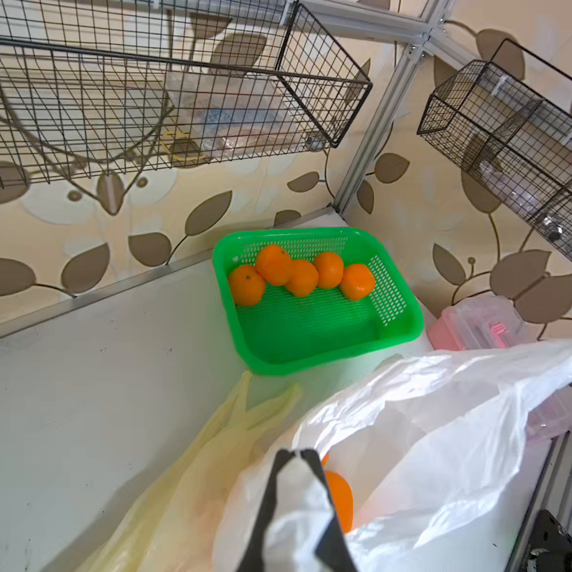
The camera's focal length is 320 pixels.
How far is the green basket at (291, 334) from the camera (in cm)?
60.4
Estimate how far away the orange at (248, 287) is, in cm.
56.2
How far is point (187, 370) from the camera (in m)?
0.514
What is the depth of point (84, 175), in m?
0.412
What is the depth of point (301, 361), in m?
0.496
